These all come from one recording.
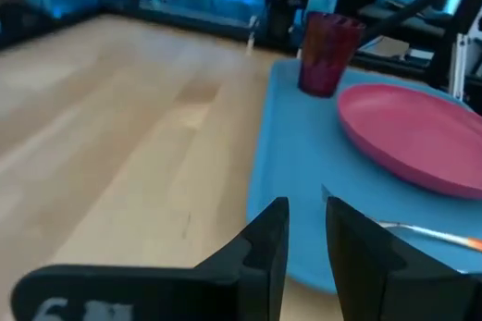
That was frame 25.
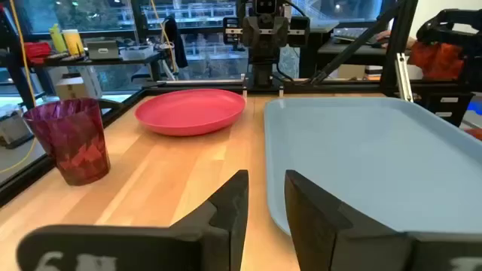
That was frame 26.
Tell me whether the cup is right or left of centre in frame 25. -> Right
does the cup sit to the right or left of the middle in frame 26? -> Left
